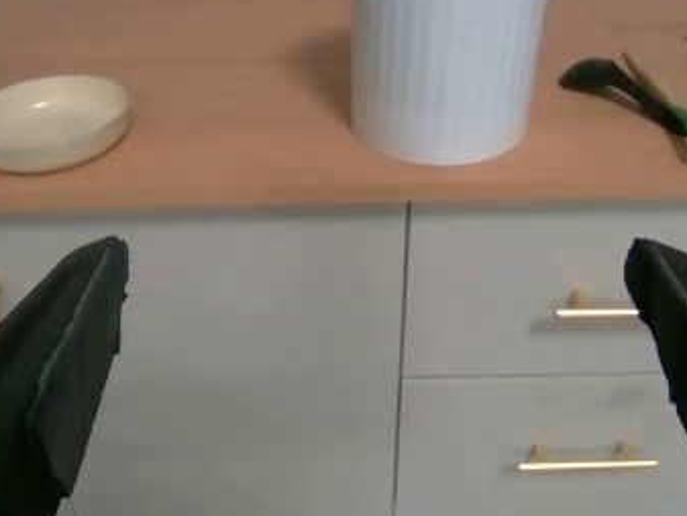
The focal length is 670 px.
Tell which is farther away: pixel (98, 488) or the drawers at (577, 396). pixel (98, 488)
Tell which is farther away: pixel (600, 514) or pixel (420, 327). pixel (600, 514)
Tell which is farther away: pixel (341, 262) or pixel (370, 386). pixel (370, 386)
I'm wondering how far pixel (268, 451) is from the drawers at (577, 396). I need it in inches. 11.8 in
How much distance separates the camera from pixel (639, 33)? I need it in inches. 25.7 in
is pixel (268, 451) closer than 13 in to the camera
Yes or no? no
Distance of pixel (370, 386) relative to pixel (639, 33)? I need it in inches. 16.7 in
